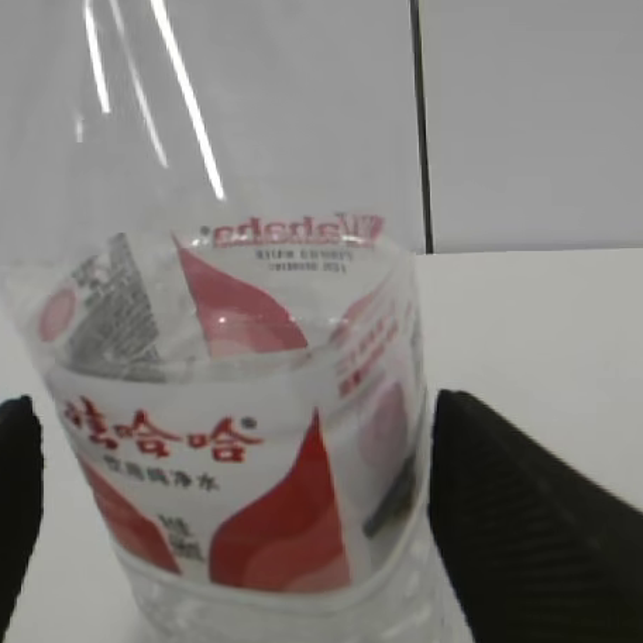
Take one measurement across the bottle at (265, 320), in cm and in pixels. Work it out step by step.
True size ≈ 22.6 cm
Edge pixels: (24, 338), (417, 310)
Size in pixels = √((417 - 24)² + (338 - 310)²) = 394 px
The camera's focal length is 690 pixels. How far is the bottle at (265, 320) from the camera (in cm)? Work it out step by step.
Depth = focal length · true size / size in pixels = 690 · 22.6 / 394 = 39.6 cm
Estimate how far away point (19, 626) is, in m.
0.25
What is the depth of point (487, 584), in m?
0.10
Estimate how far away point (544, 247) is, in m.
0.38
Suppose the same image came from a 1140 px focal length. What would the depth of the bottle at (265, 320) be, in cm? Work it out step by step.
Depth = focal length · true size / size in pixels = 1140 · 22.6 / 394 = 65.4 cm
